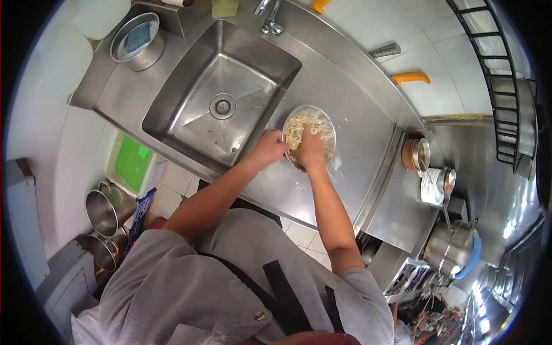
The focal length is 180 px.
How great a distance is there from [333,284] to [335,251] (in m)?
0.14

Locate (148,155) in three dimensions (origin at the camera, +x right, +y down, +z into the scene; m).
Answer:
(-0.656, -0.072, 0.707)

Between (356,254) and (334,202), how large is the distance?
0.14 meters

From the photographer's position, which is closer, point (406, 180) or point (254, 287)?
point (254, 287)

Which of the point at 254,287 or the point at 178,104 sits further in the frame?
the point at 178,104

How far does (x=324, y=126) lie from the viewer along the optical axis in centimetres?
52.9

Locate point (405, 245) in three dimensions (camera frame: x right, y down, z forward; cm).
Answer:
(86.4, 51.5, 90.4)

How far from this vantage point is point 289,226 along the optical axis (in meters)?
1.47

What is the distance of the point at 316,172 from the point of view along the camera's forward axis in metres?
0.42

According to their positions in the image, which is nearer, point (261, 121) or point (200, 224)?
point (200, 224)

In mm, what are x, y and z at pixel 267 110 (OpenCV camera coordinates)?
(-52, -260, 736)

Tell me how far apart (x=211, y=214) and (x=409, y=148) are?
0.81 meters

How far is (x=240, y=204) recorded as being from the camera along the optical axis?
51.5 centimetres

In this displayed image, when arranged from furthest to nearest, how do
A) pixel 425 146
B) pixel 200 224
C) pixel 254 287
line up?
pixel 425 146
pixel 200 224
pixel 254 287

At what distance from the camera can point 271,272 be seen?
0.720 ft

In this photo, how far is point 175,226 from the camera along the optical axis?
0.30 metres

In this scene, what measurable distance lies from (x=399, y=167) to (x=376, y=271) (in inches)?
36.63

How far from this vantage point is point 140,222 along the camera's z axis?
3.610 feet

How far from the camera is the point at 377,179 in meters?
0.68

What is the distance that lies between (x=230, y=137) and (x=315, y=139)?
0.43 meters

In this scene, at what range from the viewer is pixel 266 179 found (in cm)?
55.0

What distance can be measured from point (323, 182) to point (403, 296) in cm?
178.1

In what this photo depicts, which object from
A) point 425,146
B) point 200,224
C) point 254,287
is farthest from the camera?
point 425,146
